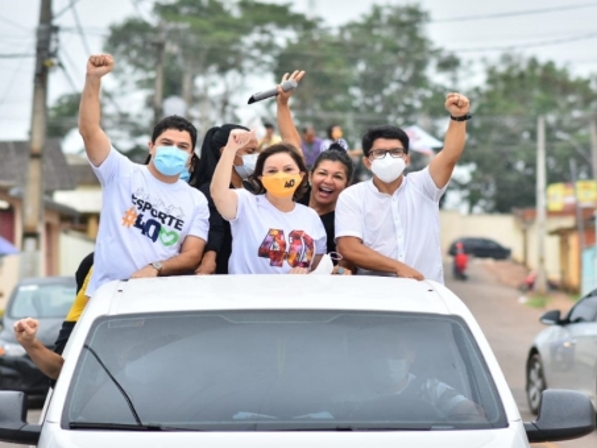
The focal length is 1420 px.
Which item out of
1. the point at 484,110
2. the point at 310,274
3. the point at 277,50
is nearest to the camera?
the point at 310,274

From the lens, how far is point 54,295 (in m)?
16.7

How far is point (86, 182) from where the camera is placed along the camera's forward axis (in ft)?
191

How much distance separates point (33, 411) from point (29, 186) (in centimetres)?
1064

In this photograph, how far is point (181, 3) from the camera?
59037 millimetres

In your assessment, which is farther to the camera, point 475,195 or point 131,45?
point 475,195

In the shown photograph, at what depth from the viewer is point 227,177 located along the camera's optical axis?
21.3 feet

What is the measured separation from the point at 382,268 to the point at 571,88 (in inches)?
2676

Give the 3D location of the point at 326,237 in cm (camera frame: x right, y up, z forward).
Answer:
(13, -7, 690)

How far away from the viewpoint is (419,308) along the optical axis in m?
5.17

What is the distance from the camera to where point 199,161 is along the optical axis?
776 cm

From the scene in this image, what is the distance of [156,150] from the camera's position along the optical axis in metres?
6.76

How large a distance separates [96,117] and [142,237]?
1.99 feet

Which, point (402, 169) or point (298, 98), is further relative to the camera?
point (298, 98)

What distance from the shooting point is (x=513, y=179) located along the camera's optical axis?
3020 inches

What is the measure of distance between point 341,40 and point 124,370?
200 ft

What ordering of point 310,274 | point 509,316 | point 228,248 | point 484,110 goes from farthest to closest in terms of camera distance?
point 484,110
point 509,316
point 228,248
point 310,274

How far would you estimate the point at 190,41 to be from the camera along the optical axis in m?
55.5

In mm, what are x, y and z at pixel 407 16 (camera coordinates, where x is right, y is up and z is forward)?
(5421, 10289, 70511)

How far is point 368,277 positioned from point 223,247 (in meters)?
1.52

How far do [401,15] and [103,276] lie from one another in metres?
65.4

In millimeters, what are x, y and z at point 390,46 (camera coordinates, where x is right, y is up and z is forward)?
(4321, 8303, 66622)

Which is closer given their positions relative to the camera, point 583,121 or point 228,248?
point 228,248
